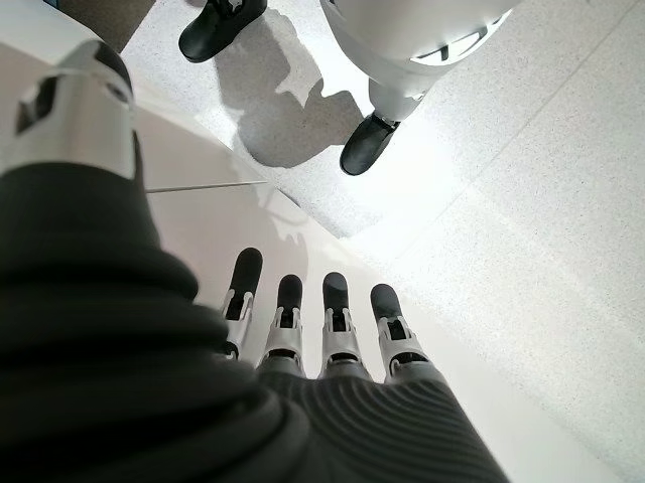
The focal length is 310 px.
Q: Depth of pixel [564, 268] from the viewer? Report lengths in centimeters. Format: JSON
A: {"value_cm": 62.7}
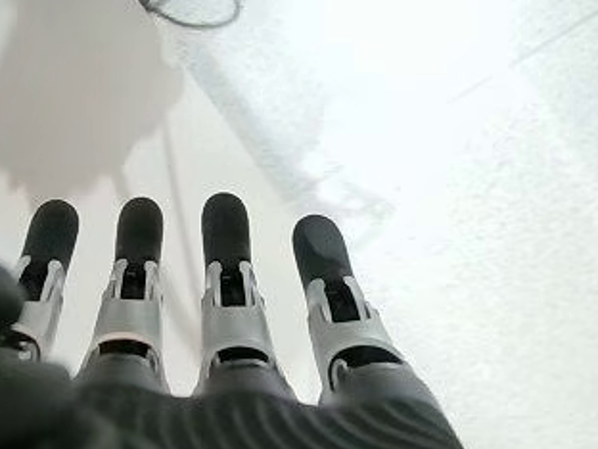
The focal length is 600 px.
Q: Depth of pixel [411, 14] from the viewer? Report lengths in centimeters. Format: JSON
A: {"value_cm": 57.3}
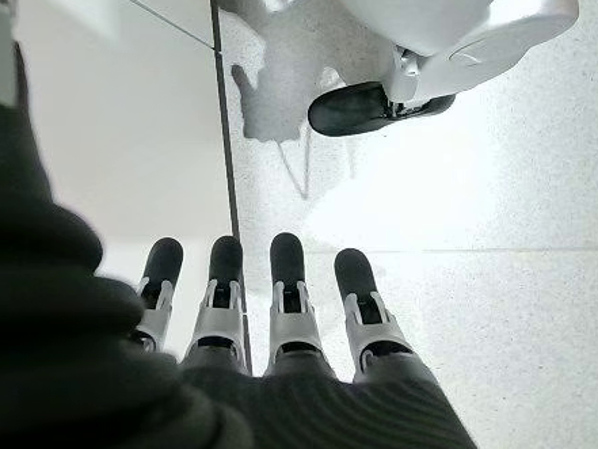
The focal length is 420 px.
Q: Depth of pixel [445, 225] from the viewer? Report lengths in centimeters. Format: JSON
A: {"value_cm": 60.6}
